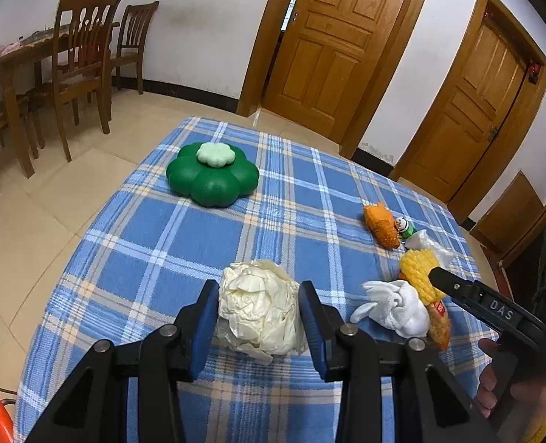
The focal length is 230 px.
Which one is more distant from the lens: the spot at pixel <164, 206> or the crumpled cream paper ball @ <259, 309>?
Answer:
The spot at pixel <164, 206>.
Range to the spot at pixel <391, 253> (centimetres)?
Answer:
About 25.1 centimeters.
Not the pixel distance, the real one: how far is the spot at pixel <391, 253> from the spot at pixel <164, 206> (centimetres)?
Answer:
About 25.5 centimeters.
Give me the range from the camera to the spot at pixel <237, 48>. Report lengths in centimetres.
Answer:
About 135.7 centimeters.
